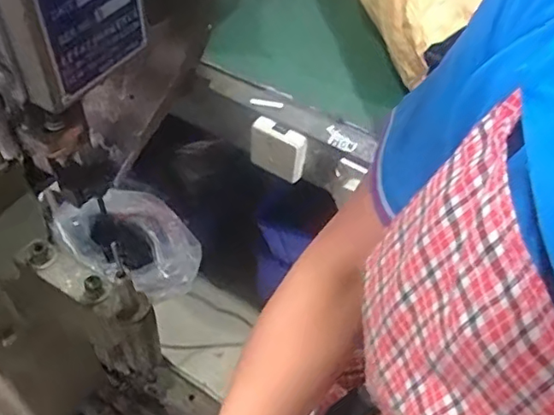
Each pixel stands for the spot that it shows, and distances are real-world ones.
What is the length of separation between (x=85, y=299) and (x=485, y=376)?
0.47m

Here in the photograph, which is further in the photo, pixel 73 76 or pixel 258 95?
pixel 258 95

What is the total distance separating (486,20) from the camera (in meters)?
0.30

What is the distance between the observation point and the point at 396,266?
0.967 feet

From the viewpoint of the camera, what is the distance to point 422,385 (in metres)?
0.28

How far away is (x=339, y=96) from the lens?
48.28 inches

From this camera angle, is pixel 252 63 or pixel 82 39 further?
pixel 252 63

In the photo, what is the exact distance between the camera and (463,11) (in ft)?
2.56

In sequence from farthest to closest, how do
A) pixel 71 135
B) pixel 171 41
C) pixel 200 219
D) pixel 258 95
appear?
1. pixel 200 219
2. pixel 258 95
3. pixel 171 41
4. pixel 71 135

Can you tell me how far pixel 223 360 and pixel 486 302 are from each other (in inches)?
52.12

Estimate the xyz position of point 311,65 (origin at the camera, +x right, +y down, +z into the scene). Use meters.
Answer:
(0.073, -0.302, 1.229)

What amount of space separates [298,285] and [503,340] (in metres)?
0.22

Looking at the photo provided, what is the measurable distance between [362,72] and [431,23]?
1.526 ft

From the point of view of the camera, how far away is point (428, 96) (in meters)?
0.35

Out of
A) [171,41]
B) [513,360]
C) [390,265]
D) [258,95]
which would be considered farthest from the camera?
[258,95]

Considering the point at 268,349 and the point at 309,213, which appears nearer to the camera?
the point at 268,349

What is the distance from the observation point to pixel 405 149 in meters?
0.35

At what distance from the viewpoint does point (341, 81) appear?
1.24m

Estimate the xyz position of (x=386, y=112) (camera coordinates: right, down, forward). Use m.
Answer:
(0.188, -0.163, 0.991)

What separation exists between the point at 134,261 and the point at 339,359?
389mm

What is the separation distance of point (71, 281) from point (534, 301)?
0.52 metres

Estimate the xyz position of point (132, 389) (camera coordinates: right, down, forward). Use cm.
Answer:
(-30.9, 38.9, 123.5)

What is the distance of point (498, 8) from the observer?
29.1 centimetres
